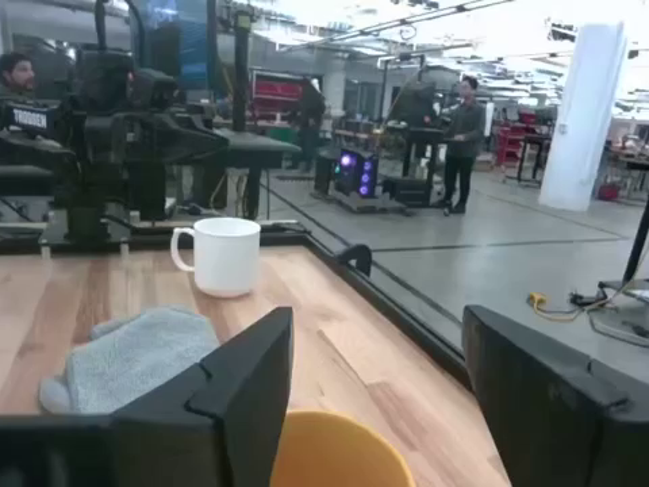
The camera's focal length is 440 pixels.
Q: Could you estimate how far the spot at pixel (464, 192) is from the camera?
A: Around 5.170 m.
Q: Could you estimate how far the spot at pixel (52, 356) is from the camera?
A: Around 0.424 m.
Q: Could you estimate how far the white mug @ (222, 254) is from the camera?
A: Around 0.552 m.
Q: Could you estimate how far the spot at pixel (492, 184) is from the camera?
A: Around 6.302 m.
